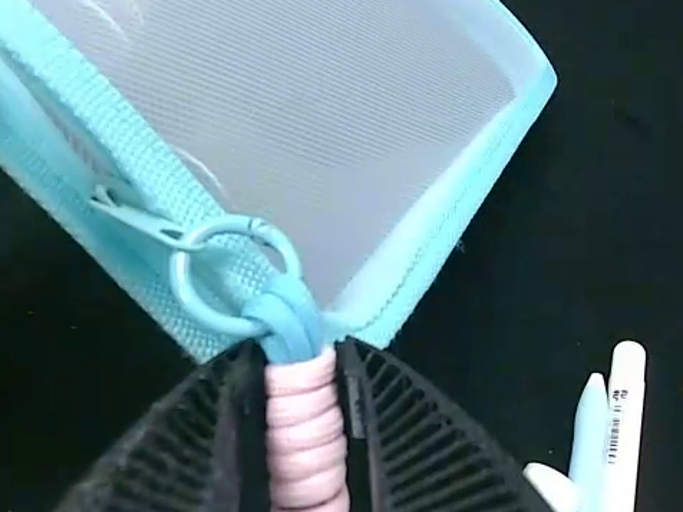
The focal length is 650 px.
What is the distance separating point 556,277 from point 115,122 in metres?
0.182

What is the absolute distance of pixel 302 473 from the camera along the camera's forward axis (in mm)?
117

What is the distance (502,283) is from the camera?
9.75 inches

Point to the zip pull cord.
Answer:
(304, 441)

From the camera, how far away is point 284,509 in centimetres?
12.0

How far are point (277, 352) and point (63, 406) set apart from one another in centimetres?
10.5

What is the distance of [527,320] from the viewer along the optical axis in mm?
245

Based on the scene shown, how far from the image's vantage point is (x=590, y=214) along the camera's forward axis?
0.270 metres

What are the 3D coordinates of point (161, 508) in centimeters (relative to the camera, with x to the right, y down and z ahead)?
(-2.4, 3.3, 8.5)

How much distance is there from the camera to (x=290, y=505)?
0.388ft

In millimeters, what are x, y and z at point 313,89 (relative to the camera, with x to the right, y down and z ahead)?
(-10, -59, 234)

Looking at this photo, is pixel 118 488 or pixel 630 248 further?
pixel 630 248

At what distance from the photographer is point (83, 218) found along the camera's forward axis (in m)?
0.142

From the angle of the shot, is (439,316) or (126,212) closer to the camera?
(126,212)

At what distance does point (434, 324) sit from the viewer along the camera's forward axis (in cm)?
23.5

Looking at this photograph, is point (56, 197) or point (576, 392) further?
point (576, 392)

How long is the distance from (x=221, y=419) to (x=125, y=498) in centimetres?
2.0

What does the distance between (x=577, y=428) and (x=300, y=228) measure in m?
0.122
